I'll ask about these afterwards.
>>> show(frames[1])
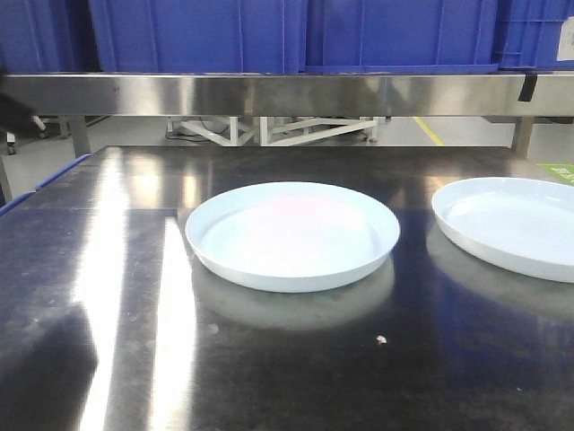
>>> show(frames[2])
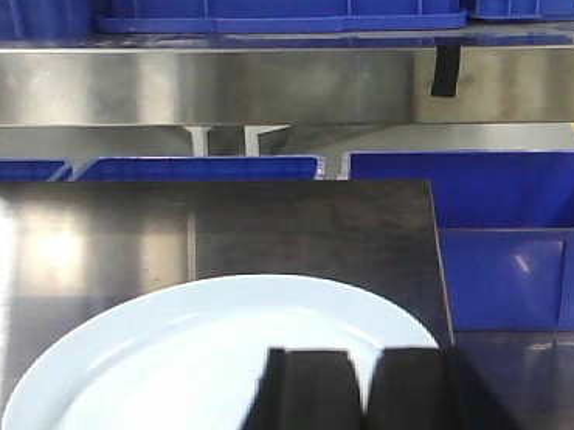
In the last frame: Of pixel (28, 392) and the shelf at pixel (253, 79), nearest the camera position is pixel (28, 392).
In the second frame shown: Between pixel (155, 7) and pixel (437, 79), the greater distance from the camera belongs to pixel (155, 7).
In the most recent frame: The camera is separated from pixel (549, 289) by 115.6 cm.
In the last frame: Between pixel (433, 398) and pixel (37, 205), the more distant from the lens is pixel (37, 205).
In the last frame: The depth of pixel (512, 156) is 137.3 cm.
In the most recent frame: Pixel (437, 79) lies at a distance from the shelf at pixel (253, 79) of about 13.8 cm.
